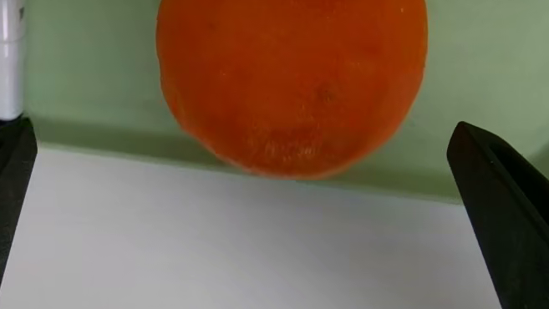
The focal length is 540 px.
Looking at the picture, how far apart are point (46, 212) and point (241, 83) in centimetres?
14.5

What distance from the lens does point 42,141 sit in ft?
0.675

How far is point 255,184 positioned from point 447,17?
0.307 ft

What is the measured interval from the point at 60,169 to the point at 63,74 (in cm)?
4.5

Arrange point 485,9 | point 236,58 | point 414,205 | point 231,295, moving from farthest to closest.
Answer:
point 231,295 > point 414,205 > point 485,9 > point 236,58

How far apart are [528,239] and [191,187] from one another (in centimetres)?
15.2

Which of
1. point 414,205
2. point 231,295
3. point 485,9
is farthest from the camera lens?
point 231,295

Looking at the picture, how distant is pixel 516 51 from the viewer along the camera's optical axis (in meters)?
0.199

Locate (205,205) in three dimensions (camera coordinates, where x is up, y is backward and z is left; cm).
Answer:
(-2.2, -23.0, 3.0)

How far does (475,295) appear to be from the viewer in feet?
0.825

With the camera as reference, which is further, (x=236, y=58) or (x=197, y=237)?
(x=197, y=237)

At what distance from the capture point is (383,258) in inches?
9.53

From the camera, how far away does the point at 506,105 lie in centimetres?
20.8

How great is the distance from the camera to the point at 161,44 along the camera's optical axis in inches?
5.49

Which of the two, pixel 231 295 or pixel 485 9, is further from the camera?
pixel 231 295

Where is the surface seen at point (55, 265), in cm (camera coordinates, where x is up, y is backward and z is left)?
(-5.4, -24.6, 10.5)

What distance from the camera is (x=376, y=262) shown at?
24.4 centimetres

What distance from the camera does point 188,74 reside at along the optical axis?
0.134 meters

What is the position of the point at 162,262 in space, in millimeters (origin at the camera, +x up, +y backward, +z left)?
(-50, -245, 52)

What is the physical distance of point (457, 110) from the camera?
209mm

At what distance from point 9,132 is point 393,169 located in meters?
0.152

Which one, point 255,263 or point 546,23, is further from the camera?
point 255,263

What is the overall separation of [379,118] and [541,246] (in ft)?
0.181
